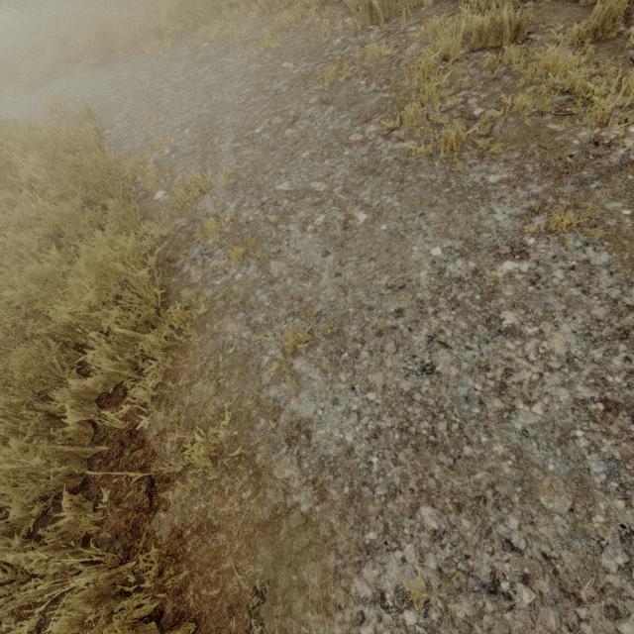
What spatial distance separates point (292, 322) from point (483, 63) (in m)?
3.41

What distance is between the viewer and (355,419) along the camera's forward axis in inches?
74.5

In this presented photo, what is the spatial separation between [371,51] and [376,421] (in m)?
4.57

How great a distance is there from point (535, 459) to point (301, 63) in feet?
18.3

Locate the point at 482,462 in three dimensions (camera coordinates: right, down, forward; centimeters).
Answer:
(84, 73, 160)

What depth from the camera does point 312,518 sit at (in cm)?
170

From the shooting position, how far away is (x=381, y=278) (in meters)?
2.34

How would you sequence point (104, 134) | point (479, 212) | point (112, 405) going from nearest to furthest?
1. point (479, 212)
2. point (112, 405)
3. point (104, 134)

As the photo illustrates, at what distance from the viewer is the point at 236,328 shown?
2.53 m

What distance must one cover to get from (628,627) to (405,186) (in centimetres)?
280

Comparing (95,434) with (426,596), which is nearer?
(426,596)

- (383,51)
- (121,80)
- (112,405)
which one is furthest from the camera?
(121,80)

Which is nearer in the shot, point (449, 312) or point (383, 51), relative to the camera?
point (449, 312)

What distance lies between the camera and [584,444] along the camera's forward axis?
151 cm

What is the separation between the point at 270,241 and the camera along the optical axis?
2.93 meters

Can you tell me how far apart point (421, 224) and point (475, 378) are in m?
1.28

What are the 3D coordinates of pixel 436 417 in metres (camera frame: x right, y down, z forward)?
(0.66, 0.56, 1.76)

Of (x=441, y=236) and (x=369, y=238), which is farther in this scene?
(x=369, y=238)

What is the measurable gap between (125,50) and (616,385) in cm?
1246

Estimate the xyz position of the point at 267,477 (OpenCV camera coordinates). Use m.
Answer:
(-0.29, 0.95, 1.88)

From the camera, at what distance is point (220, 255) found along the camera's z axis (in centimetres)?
305

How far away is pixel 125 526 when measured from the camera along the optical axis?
200cm

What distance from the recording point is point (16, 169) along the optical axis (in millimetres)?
5531
